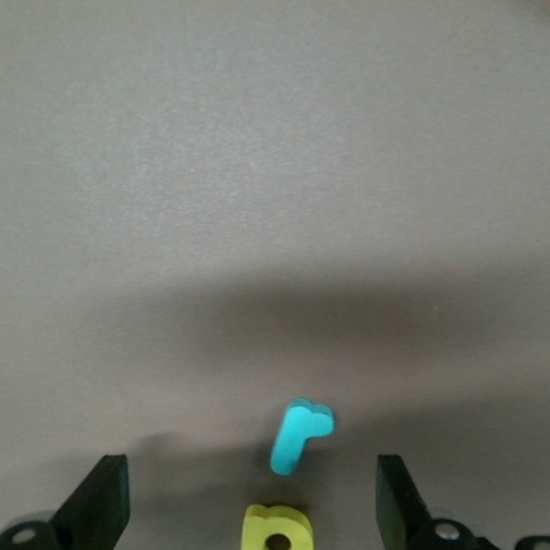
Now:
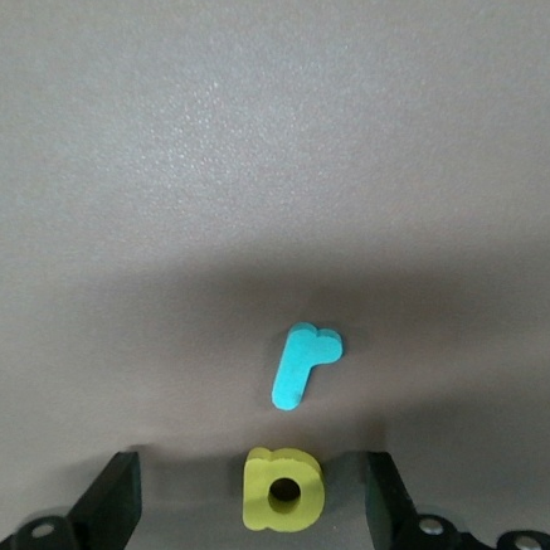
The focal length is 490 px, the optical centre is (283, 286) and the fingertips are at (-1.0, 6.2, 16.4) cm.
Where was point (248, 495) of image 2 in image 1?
[245, 546]
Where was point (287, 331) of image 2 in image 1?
[286, 405]
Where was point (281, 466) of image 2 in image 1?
[275, 523]
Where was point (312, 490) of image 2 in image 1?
[302, 545]
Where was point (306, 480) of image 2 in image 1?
[297, 536]
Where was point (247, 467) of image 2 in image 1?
[246, 521]
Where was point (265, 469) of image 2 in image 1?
[261, 525]
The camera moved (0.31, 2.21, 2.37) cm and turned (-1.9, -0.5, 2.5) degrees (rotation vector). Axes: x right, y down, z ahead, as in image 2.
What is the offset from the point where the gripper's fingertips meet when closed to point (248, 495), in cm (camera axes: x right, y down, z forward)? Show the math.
Match in image 1: (245, 546)
Lens distortion: small
Without the rotation = (245, 546) rotated by (1.9, 0.5, -2.5) degrees = (261, 527)
Parallax in y = 527 − 495 = 32 px
Pixels from centre = 527 − 286 = 241 px
Depth = (focal length × move down − pixels from centre × move ahead) ÷ parallax = (490 × 2.21 − 241 × 2.37) ÷ 32 = (1082.9 − 571.17) ÷ 32 = 511.73 ÷ 32 = 16.0 cm
Right of the camera = (x − centre x) × depth ÷ focal length = (248 − 283) × 16.0 ÷ 490 = -1.1 cm
Down from the camera = (y − centre y) × depth ÷ focal length = (495 − 286) × 16.0 ÷ 490 = 6.8 cm
Offset = (right, down, depth) − fingertips = (-1.1, 6.8, 16.0) − (-1.0, 6.2, 16.4) = (-0.1, 0.6, -0.4) cm
Between the fingers? yes
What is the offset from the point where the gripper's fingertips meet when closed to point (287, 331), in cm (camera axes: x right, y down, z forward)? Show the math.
Match in image 1: (286, 405)
Lens distortion: small
Without the rotation = (286, 405) rotated by (1.9, 0.5, -2.5) degrees = (295, 388)
Parallax in y = 388 − 331 = 57 px
Pixels from centre = 388 − 286 = 102 px
Depth = (focal length × move down − pixels from centre × move ahead) ÷ parallax = (490 × 2.21 − 102 × 2.37) ÷ 57 = (1082.9 − 241.74) ÷ 57 = 841.16 ÷ 57 = 14.8 cm
Right of the camera = (x − centre x) × depth ÷ focal length = (287 − 283) × 14.8 ÷ 490 = 0.1 cm
Down from the camera = (y − centre y) × depth ÷ focal length = (331 − 286) × 14.8 ÷ 490 = 1.4 cm
Offset = (right, down, depth) − fingertips = (0.1, 1.4, 14.8) − (-1.0, 6.2, 16.4) = (1.1, -4.8, -1.6) cm
Between the fingers? no
